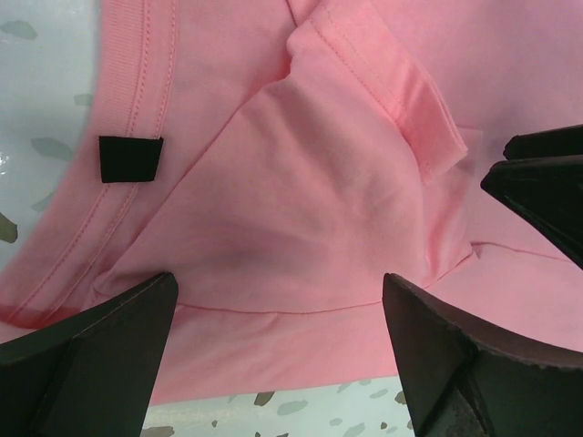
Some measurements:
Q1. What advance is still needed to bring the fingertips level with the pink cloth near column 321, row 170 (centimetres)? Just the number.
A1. 4.0

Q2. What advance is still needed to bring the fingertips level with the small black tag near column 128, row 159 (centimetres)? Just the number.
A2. 1.8

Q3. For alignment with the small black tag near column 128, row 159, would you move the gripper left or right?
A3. left

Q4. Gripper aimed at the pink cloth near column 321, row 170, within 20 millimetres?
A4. No.

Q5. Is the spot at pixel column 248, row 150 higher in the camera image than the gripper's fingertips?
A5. Yes.

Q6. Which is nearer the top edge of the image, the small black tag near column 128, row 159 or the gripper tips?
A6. The small black tag near column 128, row 159.

